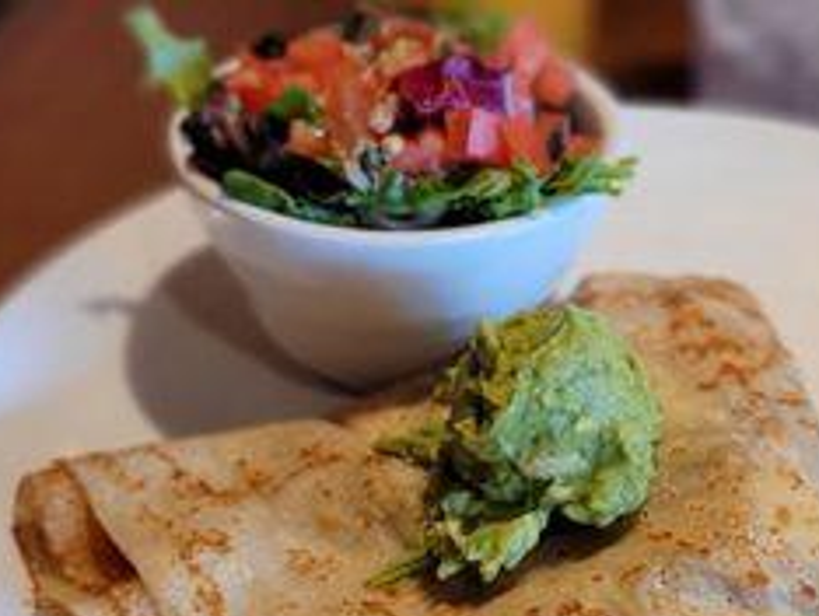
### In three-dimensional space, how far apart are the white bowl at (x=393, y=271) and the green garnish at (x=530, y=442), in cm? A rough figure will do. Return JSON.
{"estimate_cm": 8}

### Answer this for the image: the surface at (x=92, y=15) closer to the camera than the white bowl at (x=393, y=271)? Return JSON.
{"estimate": false}

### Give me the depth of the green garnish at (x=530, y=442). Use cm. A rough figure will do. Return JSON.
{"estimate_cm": 45}

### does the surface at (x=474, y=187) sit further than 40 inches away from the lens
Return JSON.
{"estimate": false}

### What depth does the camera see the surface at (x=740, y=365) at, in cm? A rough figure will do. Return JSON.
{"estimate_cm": 50}

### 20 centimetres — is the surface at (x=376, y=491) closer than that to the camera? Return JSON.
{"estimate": false}

